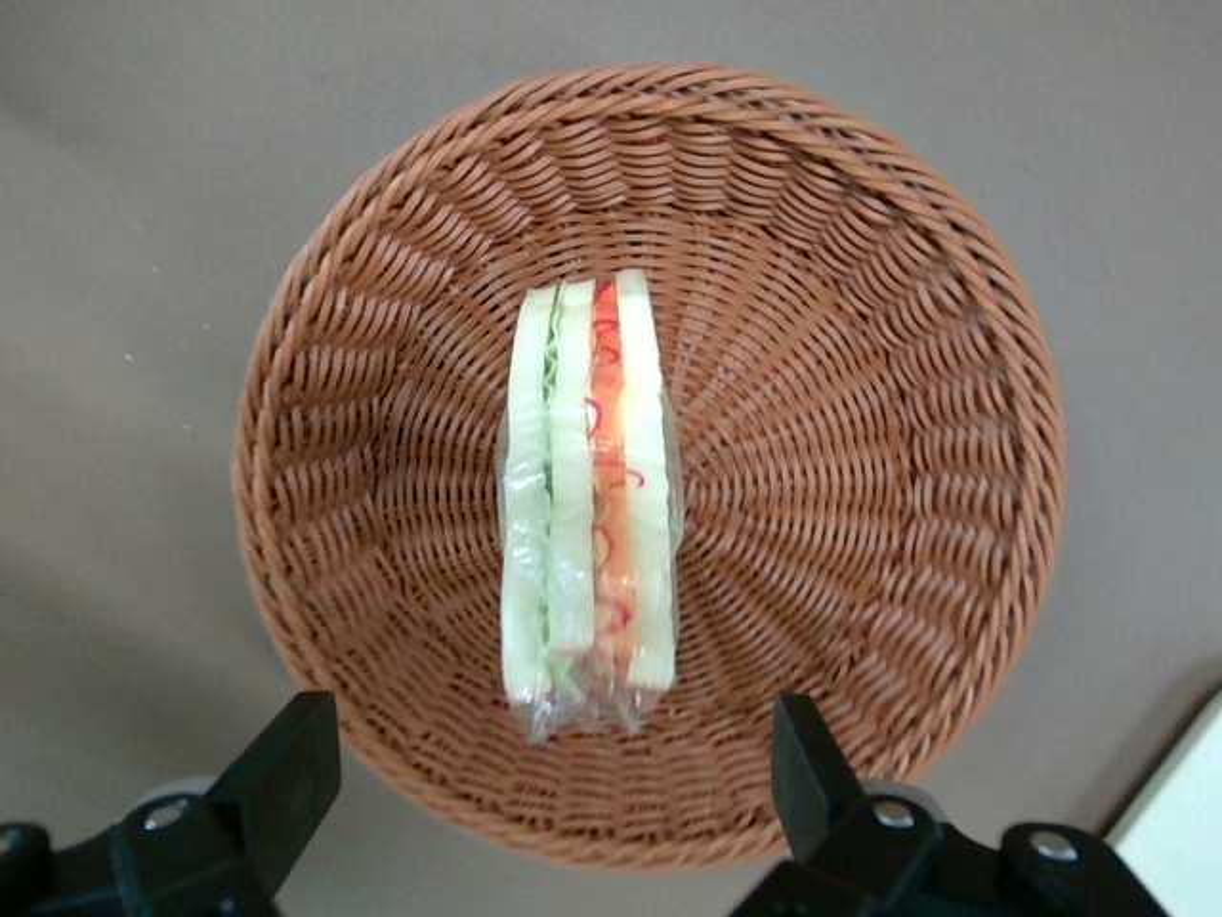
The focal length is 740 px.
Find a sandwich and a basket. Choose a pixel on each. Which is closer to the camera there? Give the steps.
Sandwich: at (589, 497), depth: about 21.5 cm
Basket: at (860, 383), depth: about 29.4 cm
Comparison: 21.5 < 29.4
Answer: sandwich
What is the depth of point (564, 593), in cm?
20.1
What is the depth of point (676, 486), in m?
0.236
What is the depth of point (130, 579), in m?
0.328
